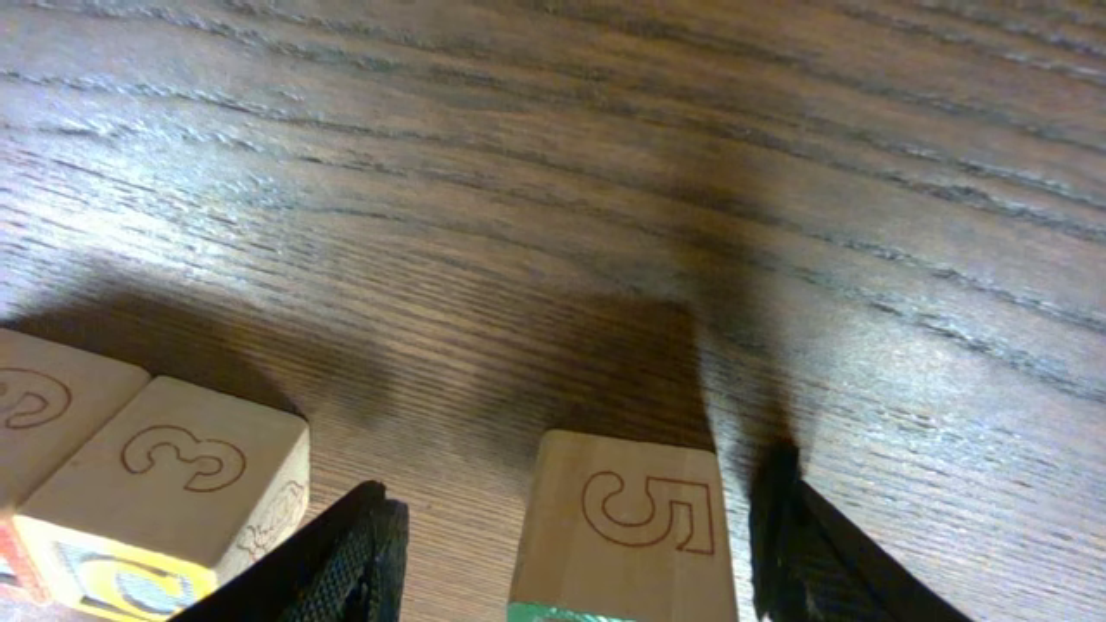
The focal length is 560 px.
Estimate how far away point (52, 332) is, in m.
0.10
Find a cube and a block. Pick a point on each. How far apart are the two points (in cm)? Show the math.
Cube: at (66, 387), depth ≈ 9.3 cm
Block: at (624, 546), depth ≈ 7.7 cm
Offset across the image ≈ 9.4 cm
Depth offset = 9.3 - 7.7 = 1.6 cm
Distance = √(offset across the image² + depth offset²) = √(9.4² + 1.6²) = 9.5 cm
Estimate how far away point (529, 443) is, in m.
0.10
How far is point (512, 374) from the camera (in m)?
0.09
